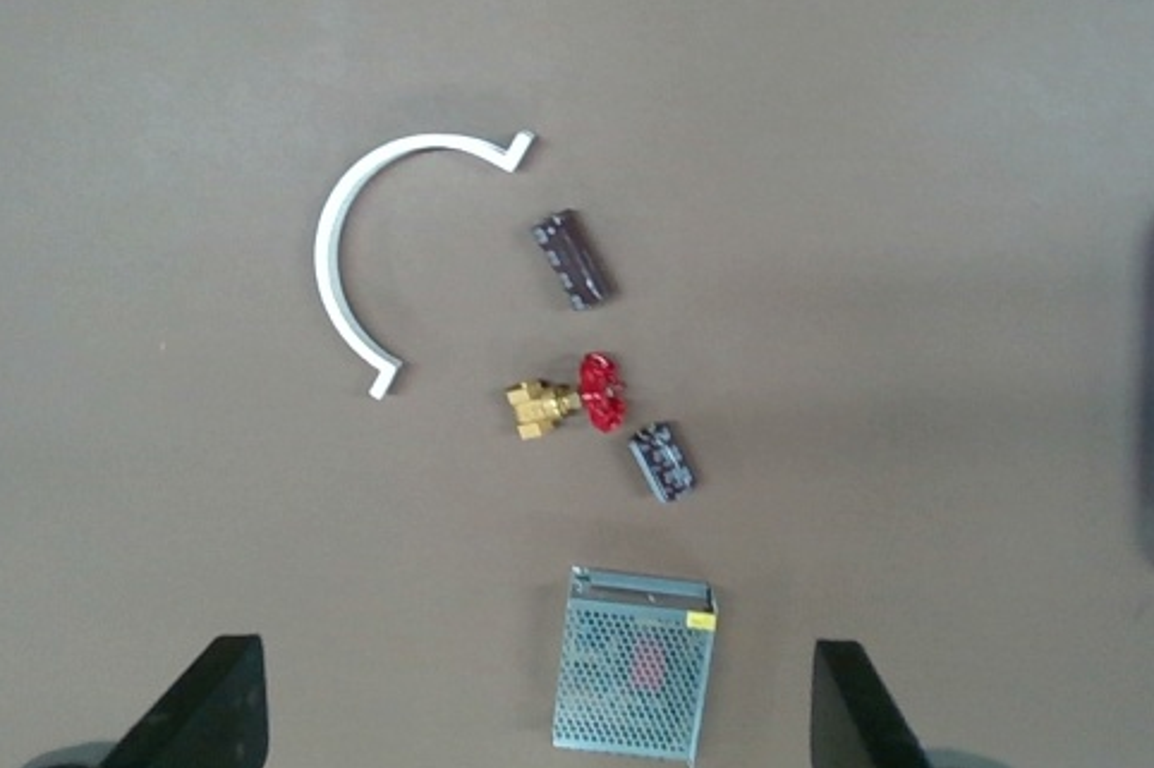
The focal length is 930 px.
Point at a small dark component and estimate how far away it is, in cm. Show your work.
Location: (559, 233)
Edge pixels: (551, 216), (595, 304)
Size in pixels = sqrt((595 - 551)^2 + (304 - 216)^2) = 98 px
Real size: about 6.3 cm
Depth = focal length * real size / size in pixels = 930 * 6.3 / 98 = 59.8 cm
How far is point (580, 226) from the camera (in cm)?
61.4
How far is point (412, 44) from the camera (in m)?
0.598
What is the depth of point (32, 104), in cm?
60.7
